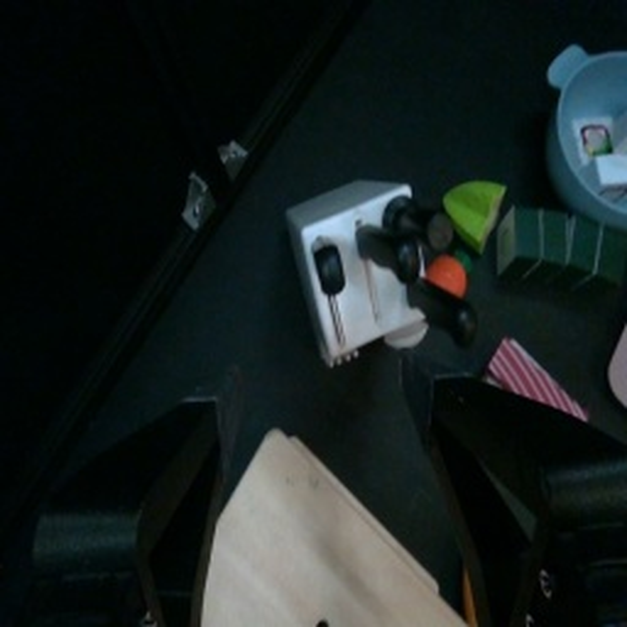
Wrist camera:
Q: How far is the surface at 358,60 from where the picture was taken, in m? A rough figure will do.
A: 0.42 m
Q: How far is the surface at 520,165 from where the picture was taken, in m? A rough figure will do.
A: 0.38 m
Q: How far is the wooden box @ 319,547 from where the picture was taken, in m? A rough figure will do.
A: 0.22 m
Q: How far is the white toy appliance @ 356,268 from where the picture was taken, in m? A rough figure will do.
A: 0.24 m
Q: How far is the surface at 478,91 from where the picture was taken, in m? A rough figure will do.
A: 0.40 m
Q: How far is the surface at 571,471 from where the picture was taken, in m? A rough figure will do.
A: 0.07 m
